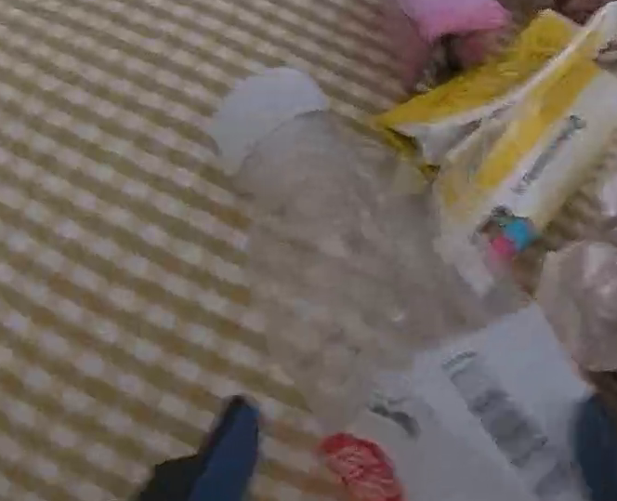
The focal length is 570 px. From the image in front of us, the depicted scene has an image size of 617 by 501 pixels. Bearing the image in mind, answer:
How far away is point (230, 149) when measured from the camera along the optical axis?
0.584 feet

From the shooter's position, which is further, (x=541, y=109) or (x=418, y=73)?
(x=418, y=73)

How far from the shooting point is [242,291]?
164 millimetres

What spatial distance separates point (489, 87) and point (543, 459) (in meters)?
0.12

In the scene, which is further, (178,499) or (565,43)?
(565,43)

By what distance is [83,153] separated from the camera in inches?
6.76

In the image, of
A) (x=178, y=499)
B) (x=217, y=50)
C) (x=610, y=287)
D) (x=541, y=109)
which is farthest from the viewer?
(x=217, y=50)

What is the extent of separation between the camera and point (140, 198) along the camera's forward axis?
0.556 feet

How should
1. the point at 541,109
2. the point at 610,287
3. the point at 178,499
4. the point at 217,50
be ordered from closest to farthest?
the point at 178,499 → the point at 610,287 → the point at 541,109 → the point at 217,50

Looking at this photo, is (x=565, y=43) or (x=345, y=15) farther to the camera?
(x=345, y=15)

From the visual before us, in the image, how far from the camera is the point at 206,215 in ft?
0.56

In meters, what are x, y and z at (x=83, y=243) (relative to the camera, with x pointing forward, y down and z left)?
(0.160, -0.002, 0.067)

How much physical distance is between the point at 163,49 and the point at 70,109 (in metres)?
0.04

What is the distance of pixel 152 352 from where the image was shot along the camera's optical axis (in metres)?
0.15

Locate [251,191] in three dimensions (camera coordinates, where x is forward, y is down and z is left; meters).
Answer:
(0.172, -0.018, 0.017)

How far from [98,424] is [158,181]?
0.07 meters

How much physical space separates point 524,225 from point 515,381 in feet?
0.22

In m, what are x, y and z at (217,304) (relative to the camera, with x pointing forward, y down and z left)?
(0.162, 0.015, 0.026)

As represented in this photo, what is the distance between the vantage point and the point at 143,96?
0.18 metres

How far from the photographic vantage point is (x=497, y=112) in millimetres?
165

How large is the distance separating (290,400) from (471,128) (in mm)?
96

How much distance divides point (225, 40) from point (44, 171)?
81 mm

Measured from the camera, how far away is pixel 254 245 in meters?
0.17
